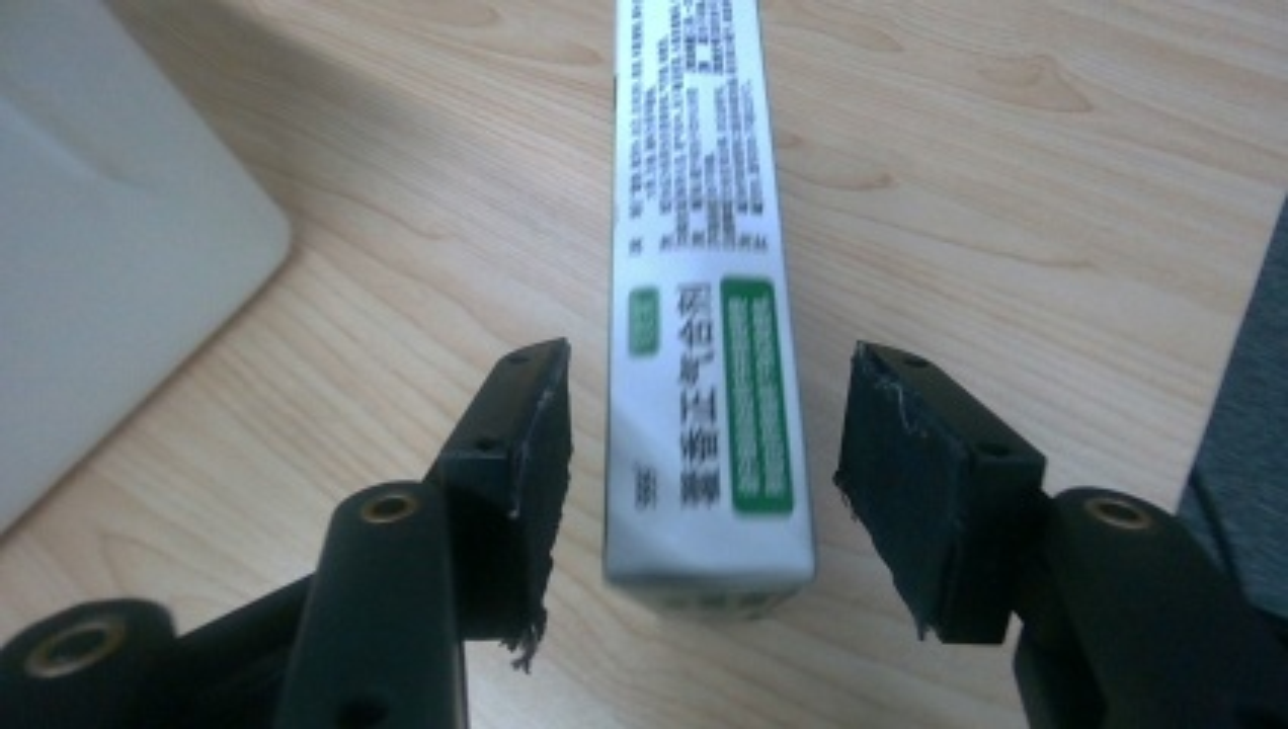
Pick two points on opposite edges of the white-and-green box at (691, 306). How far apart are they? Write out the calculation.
Real span ≈ 2.7 cm
Endpoints: (612, 306), (788, 306)
Span in the image = 788 - 612 = 176 px
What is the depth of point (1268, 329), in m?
0.818
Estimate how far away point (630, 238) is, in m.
0.106
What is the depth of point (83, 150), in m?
0.150
